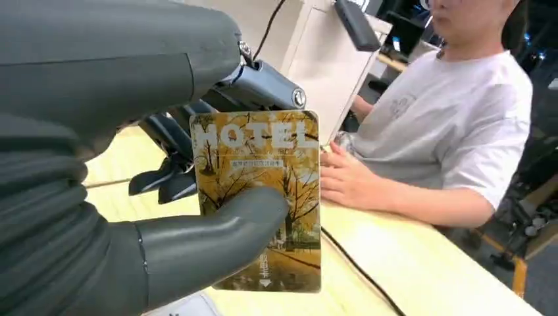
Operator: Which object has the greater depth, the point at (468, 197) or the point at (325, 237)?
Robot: point at (468, 197)
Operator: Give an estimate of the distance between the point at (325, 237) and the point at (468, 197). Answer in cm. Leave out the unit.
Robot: 26.1
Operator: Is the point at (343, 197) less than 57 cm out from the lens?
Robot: Yes
